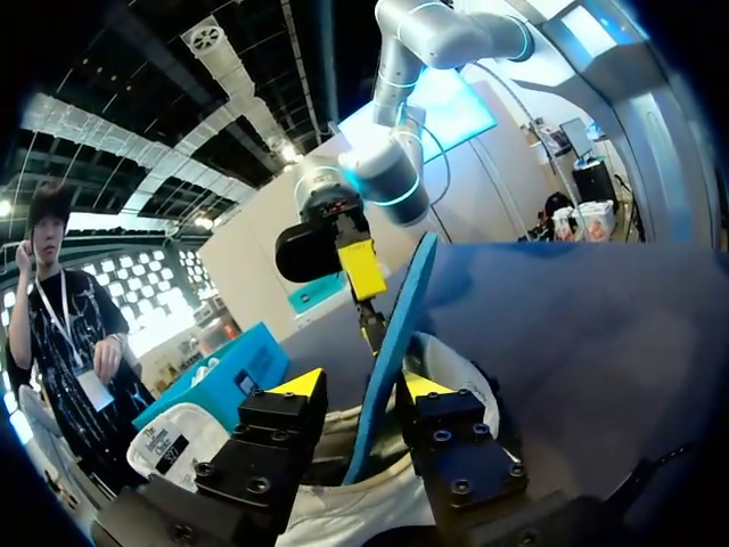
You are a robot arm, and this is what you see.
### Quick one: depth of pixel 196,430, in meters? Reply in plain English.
Roughly 0.11 m from the viewpoint.

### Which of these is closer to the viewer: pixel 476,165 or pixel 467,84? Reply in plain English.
Pixel 467,84 is nearer the lens.

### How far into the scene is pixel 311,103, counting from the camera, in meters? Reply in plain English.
Around 4.44 m.

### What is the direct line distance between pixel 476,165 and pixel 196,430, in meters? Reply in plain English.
Just about 2.62 m.

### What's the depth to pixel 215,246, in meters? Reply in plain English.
Around 2.26 m.

